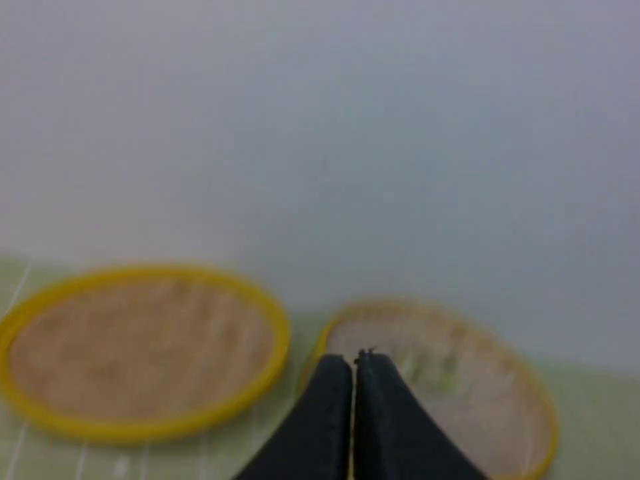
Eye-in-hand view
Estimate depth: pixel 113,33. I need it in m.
~0.507 m.
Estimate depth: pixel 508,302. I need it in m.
~0.745 m.
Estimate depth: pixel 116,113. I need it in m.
~0.554 m.
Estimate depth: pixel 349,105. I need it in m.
~0.559 m.
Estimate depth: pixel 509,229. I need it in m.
~0.667 m.
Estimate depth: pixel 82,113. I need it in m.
~0.552 m.
